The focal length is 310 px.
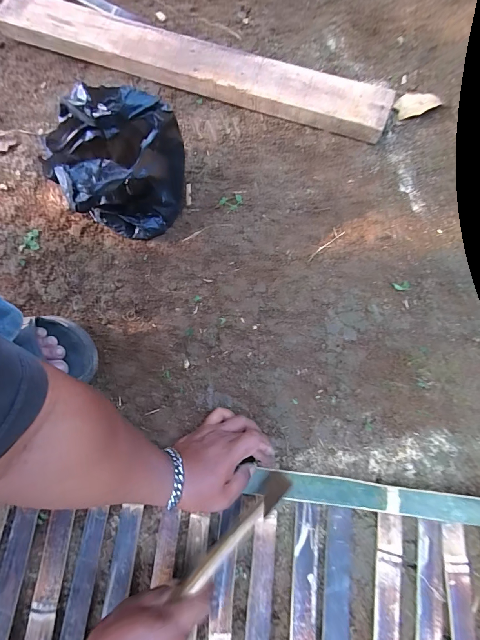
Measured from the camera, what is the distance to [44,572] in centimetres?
39.6

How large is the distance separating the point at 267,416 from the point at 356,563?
21.4 centimetres

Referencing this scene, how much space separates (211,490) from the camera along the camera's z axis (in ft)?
1.166

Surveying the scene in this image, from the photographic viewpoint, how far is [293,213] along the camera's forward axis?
52.4 centimetres

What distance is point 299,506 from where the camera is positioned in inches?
16.20

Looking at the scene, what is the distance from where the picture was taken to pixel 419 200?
53.6cm

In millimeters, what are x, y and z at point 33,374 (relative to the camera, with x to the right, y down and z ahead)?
(-129, 34, 196)

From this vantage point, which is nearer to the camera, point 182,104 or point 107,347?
point 107,347

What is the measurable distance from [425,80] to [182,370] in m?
0.696

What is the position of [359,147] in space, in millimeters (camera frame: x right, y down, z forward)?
(210, -303, 549)

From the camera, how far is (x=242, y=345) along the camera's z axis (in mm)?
471

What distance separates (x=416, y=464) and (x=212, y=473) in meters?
0.289

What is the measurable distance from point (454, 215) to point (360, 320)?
0.260m

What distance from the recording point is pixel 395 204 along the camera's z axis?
20.97 inches

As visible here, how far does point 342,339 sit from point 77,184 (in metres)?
0.418

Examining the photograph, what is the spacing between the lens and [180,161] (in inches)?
17.52

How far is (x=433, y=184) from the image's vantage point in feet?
1.770

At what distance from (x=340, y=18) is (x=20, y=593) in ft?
3.574

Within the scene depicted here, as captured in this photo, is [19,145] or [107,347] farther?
[19,145]

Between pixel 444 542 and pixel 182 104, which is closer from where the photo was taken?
pixel 444 542

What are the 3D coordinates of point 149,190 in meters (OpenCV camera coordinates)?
(-0.127, -0.181, 0.439)
